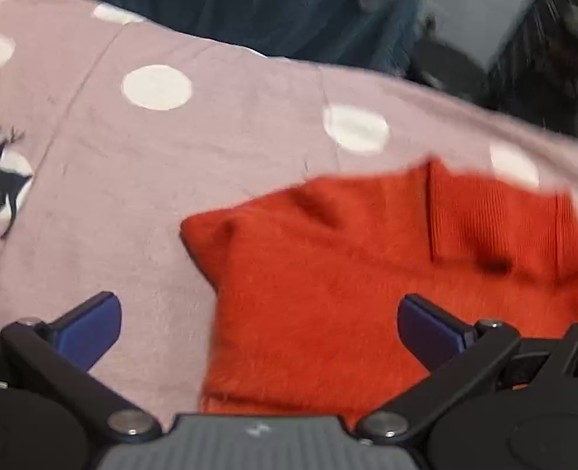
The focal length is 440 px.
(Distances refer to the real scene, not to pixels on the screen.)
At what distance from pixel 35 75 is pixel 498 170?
19.38 inches

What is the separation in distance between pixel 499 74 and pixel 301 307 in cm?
116.7

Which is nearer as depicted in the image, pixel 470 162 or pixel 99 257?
pixel 99 257

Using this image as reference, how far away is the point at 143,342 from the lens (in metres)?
0.255

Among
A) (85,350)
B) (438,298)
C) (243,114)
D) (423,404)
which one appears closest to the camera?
(423,404)

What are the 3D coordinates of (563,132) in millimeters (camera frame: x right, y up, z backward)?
(718, 242, -938)

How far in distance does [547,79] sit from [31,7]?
1.081m

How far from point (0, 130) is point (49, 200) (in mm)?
94

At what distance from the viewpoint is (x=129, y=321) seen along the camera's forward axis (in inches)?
10.21

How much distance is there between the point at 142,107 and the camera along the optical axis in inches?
14.42

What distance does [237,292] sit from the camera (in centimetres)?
27.0

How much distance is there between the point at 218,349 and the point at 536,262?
28.5 centimetres

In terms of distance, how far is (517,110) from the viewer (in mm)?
985

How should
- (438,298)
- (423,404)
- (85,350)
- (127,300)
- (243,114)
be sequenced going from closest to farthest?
(423,404)
(85,350)
(127,300)
(438,298)
(243,114)

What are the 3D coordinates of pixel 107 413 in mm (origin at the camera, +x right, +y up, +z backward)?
(-29, -30, -63)

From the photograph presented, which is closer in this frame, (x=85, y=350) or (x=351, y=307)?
(x=85, y=350)

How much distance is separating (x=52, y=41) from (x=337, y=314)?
40.1cm

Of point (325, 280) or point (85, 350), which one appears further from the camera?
point (325, 280)

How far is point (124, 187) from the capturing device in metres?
0.315

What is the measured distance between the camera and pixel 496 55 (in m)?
1.254

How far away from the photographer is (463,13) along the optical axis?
123.2cm

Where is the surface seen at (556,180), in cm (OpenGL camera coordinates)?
(32.0, 5.5, -44.2)

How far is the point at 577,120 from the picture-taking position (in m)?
0.899
